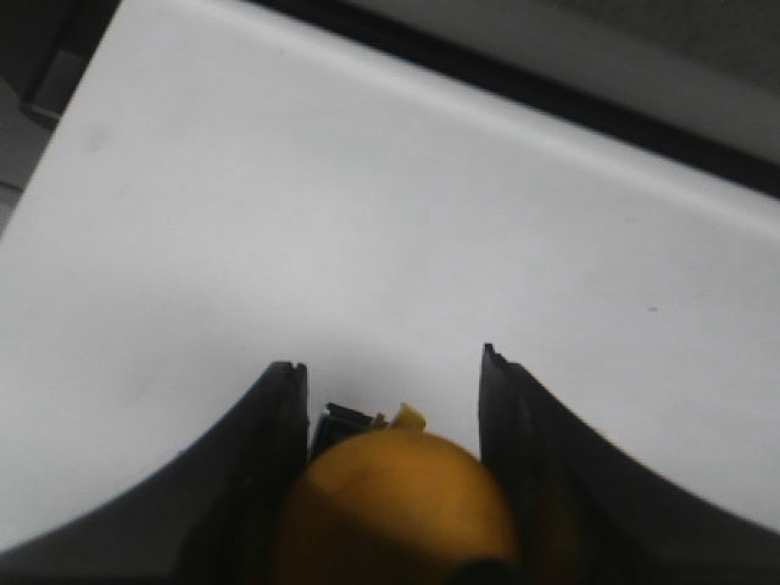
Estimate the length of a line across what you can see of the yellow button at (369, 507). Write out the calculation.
Actual span: about 3.7 cm
Endpoints: (283, 507), (508, 507)
Span in the image = 508 - 283 = 225 px
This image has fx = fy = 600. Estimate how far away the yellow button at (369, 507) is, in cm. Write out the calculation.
Distance = focal length * actual span / span in the image = 600 * 3.7 / 225 = 9.9 cm
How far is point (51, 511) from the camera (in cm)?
19.8
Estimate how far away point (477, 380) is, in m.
0.221
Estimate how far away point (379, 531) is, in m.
0.091
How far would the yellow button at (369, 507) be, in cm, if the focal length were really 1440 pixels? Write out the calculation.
Distance = focal length * actual span / span in the image = 1440 * 3.7 / 225 = 23.7 cm
